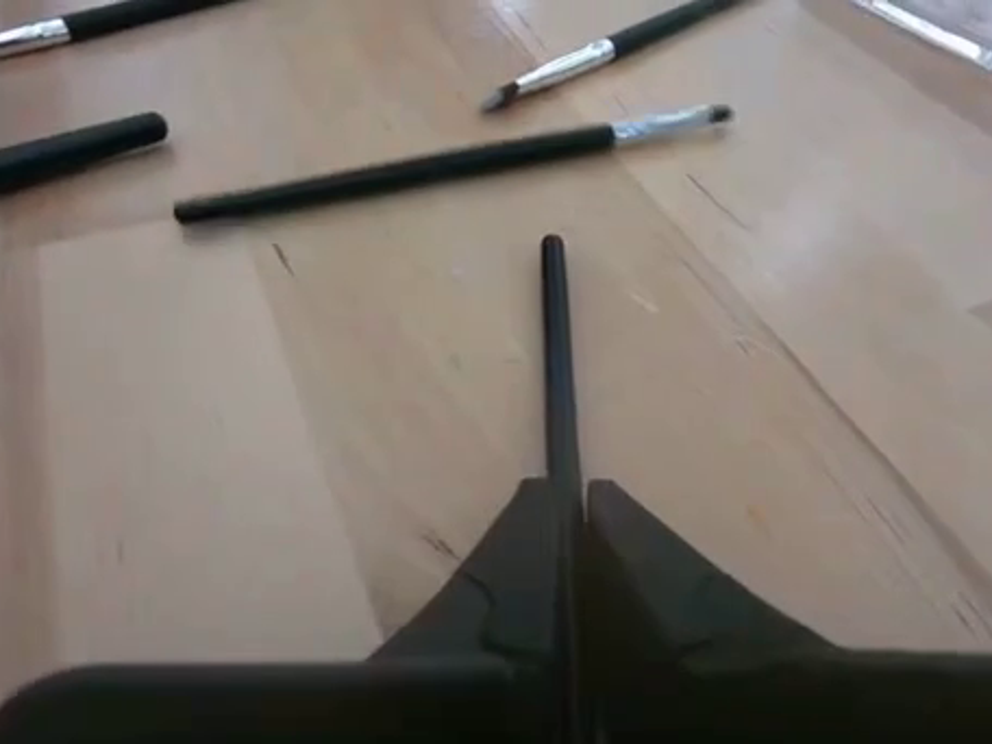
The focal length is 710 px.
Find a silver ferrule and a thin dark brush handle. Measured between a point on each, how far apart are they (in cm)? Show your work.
Silver ferrule: at (594, 55), depth: about 21.0 cm
Thin dark brush handle: at (473, 162), depth: about 17.6 cm
Gap across the image: about 5.5 cm
Depth gap = 21.0 - 17.6 = 3.4 cm
Total distance = sqrt(gap across the image^2 + depth gap^2) = sqrt(5.5^2 + 3.4^2) = 6.5 cm
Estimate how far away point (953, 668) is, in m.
0.036
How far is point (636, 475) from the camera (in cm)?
12.2
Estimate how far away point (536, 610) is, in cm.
6.7
